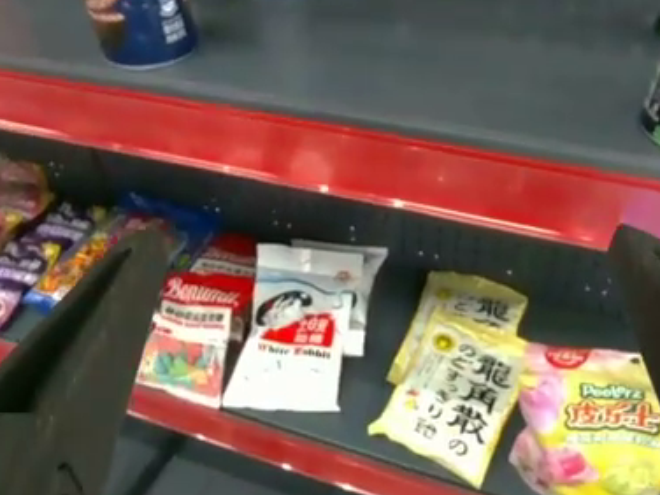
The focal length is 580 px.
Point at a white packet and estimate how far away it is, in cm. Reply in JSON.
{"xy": [290, 364], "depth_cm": 69.8}
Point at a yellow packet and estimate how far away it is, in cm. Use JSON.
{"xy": [453, 399], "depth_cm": 66.3}
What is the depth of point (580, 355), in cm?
50.0
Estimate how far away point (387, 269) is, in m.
0.821
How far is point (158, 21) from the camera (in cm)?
36.8
